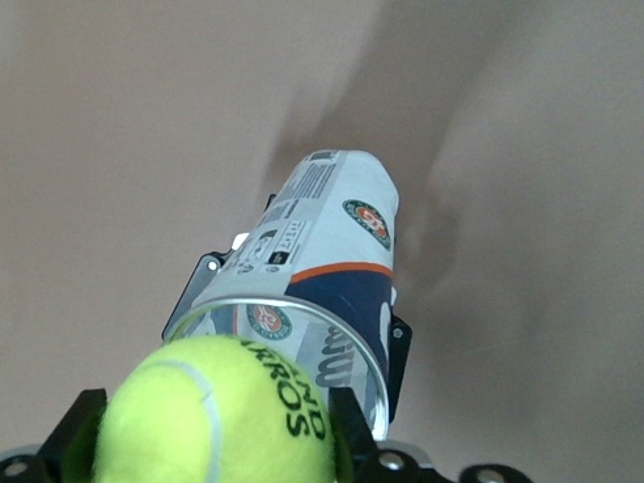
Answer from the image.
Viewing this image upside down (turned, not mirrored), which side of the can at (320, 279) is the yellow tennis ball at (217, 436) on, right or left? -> right
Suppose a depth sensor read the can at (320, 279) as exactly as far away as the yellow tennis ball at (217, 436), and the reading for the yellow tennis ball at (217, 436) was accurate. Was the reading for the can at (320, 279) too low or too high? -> too low
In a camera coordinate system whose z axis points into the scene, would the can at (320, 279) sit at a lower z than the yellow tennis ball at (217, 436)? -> no
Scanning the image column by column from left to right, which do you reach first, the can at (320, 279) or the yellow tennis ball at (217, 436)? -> the yellow tennis ball
